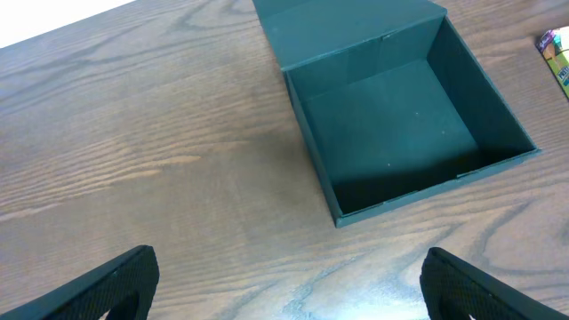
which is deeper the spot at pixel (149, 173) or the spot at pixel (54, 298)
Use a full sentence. Out of the spot at pixel (149, 173) and the spot at pixel (54, 298), the one further from the camera is the spot at pixel (149, 173).
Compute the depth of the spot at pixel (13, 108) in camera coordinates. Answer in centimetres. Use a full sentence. The distance from the camera to the spot at pixel (13, 108) is 48.8 centimeters.
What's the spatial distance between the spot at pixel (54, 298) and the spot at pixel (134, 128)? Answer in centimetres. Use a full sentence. In the real scene, the spot at pixel (54, 298) and the spot at pixel (134, 128) are separated by 42.8 centimeters, point to point.
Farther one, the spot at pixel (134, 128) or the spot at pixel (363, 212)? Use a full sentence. Of the spot at pixel (134, 128) and the spot at pixel (363, 212), the more distant from the viewpoint is the spot at pixel (134, 128).
